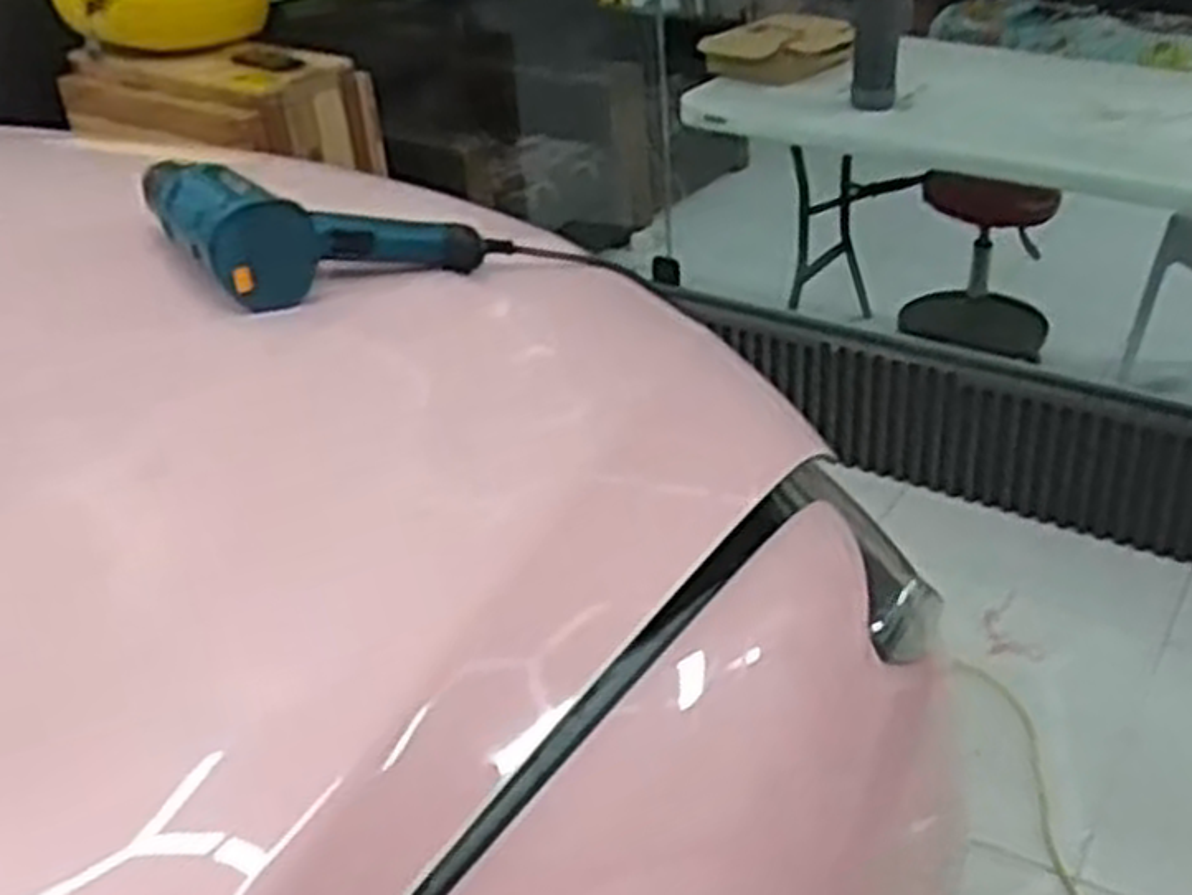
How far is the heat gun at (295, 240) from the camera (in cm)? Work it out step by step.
Edges: (140, 183), (478, 266)
Real size ≈ 27.6 cm
Size in pixels = sqrt((478 - 140)^2 + (266 - 183)^2) = 348 px
Focal length ≈ 1260 px
Depth = focal length * real size / size in pixels = 1260 * 27.6 / 348 = 99.9 cm
